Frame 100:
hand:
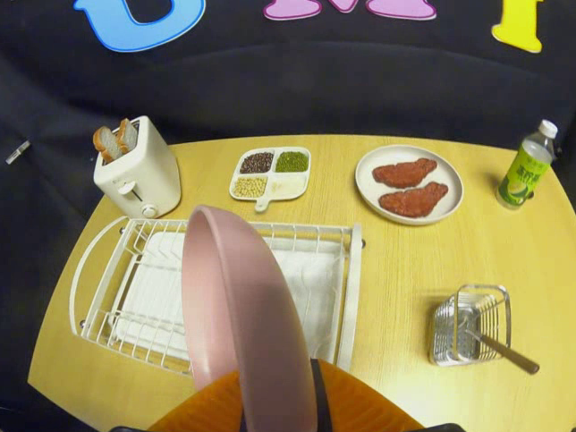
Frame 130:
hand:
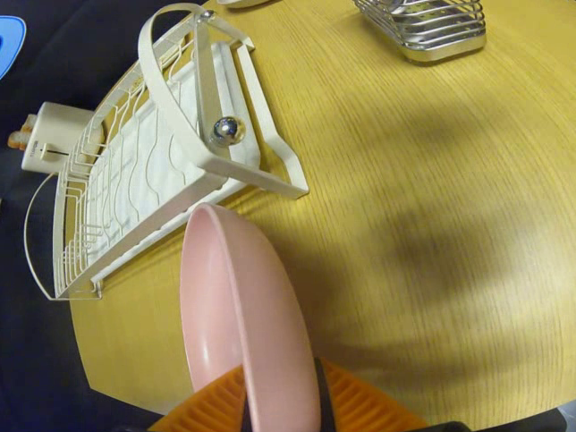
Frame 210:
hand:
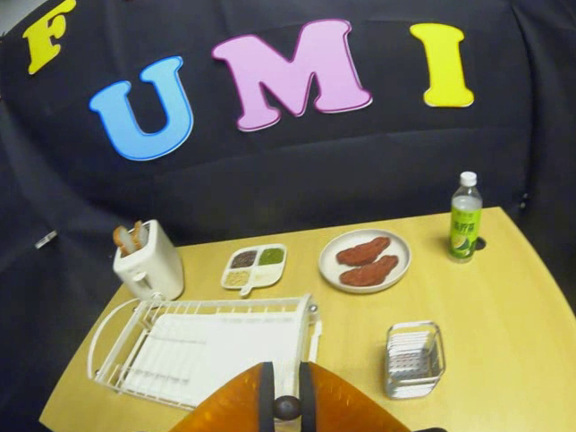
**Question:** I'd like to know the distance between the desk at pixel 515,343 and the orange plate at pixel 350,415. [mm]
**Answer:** 465 mm

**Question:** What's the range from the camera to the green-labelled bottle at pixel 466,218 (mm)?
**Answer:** 489 mm

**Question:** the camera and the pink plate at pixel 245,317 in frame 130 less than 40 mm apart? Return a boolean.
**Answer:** false

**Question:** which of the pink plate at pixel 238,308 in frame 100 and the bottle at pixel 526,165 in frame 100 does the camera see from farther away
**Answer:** the bottle

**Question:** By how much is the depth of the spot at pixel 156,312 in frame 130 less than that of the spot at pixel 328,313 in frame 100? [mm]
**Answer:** 85 mm

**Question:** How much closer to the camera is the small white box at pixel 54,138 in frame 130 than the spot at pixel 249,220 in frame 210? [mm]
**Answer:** 496 mm

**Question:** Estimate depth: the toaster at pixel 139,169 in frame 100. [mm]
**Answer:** 455 mm

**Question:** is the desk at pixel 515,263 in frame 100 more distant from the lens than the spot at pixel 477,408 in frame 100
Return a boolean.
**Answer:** true

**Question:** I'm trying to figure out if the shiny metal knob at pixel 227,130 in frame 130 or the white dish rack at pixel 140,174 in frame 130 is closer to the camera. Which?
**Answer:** the shiny metal knob

